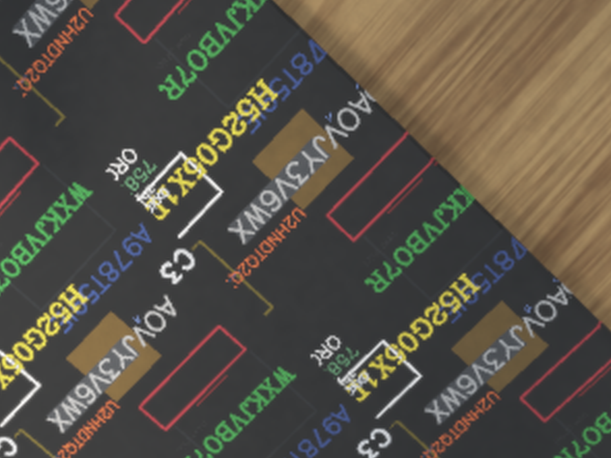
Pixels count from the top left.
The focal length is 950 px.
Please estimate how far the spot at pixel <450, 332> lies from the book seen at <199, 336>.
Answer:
Approx. 0.060 m.
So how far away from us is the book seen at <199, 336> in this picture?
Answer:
Approx. 0.225 m.
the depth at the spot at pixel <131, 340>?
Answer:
Approx. 0.224 m.
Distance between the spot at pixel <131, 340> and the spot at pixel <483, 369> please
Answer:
Approx. 0.085 m.
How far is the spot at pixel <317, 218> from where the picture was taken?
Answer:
Approx. 0.221 m.
